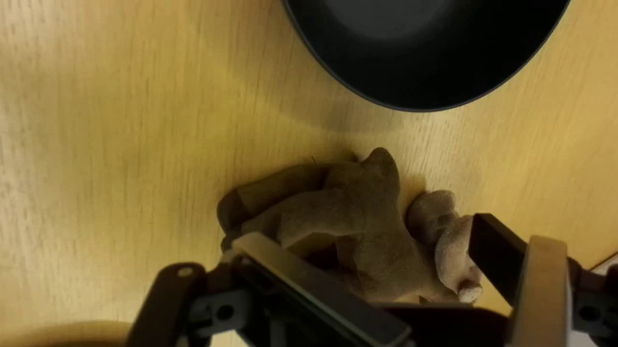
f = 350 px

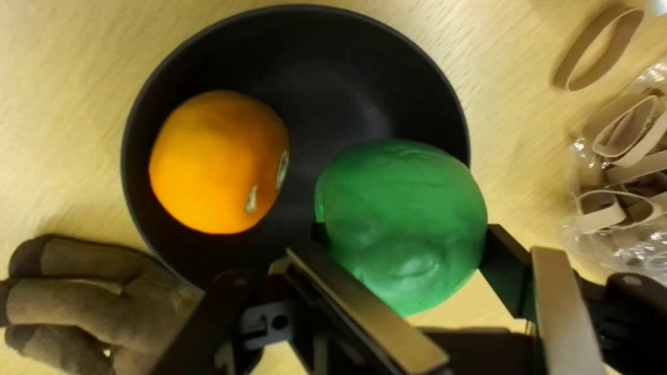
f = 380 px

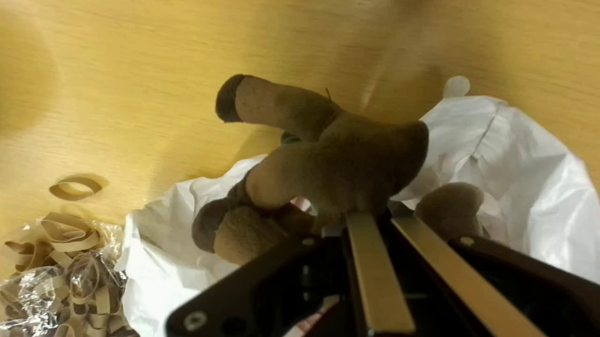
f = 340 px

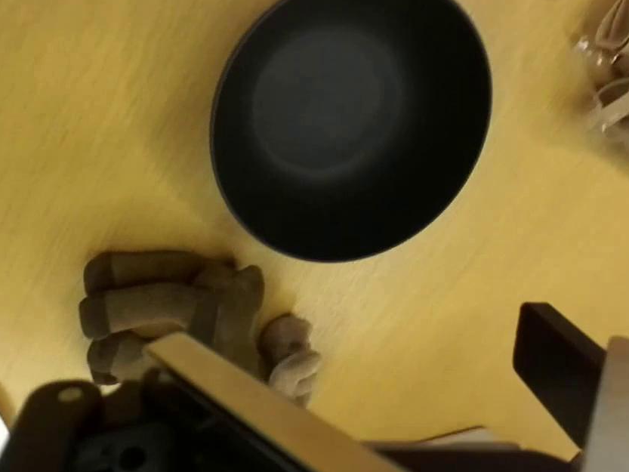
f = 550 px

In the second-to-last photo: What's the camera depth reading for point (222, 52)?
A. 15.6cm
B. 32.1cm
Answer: B
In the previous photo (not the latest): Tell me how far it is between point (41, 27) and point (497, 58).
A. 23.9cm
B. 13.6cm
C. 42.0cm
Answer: C
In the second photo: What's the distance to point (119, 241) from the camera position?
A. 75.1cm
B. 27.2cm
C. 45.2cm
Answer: B
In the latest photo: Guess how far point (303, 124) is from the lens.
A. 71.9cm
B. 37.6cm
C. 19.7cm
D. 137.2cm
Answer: B
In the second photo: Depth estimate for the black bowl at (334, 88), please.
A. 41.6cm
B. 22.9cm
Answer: B
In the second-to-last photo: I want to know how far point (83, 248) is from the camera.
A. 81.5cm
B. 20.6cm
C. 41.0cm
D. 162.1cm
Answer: C
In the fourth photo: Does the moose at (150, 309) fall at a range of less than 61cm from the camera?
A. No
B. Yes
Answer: B
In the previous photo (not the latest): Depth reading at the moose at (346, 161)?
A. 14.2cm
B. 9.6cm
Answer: A
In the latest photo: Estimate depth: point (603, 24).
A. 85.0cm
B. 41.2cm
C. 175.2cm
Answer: B
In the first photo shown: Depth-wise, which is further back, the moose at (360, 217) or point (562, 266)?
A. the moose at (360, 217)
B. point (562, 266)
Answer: A
